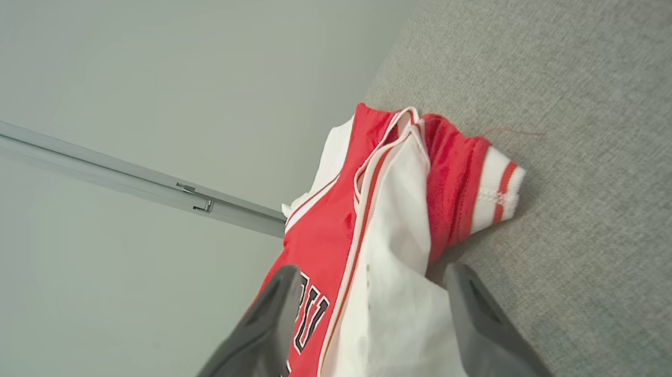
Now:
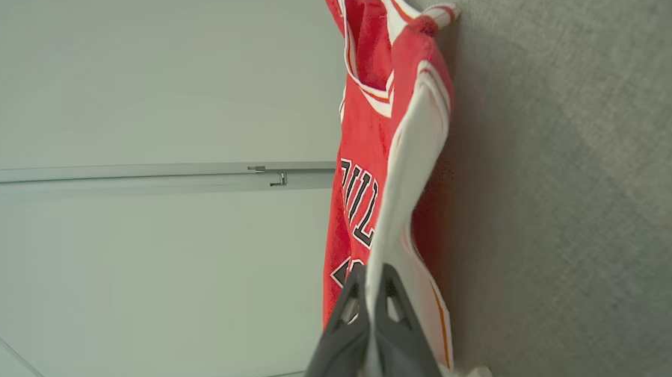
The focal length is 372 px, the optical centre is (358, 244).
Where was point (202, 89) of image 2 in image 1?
[162, 98]
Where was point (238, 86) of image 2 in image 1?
[198, 110]
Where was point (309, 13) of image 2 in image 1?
[289, 77]
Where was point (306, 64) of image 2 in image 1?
[270, 116]
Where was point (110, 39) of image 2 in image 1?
[89, 20]
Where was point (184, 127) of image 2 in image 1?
[128, 124]
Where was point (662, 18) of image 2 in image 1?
[530, 213]
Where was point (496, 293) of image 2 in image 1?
hidden
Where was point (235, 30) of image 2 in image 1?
[216, 62]
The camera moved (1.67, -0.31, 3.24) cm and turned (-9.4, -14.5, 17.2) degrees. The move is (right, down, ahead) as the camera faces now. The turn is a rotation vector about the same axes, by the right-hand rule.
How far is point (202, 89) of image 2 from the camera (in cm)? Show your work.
Same point in image 1: (162, 98)
Lens distortion: small
With the camera's turn undone = (162, 98) rotated by (9.4, 14.5, -17.2) degrees = (220, 94)
Disparity in x = 220 - 202 = 18 px
Pixels from centre = 220 - 358 = -138 px
Depth = (focal length * move right - pixels from centre * move ahead) / disparity = (372 * 1.67 - (-138) * 3.24) / 18 = (621.24 - (-447.12)) / 18 = 1068.36 / 18 = 59.4 cm
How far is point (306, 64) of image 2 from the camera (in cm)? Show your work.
Same point in image 1: (270, 116)
Lens distortion: small
With the camera's turn undone = (270, 116) rotated by (9.4, 14.5, -17.2) degrees = (318, 70)
Disparity in x = 318 - 306 = 12 px
Pixels from centre = 318 - 358 = -40 px
Depth = (focal length * move right - pixels from centre * move ahead) / disparity = (372 * 1.67 - (-40) * 3.24) / 12 = (621.24 - (-129.6)) / 12 = 750.84 / 12 = 62.6 cm
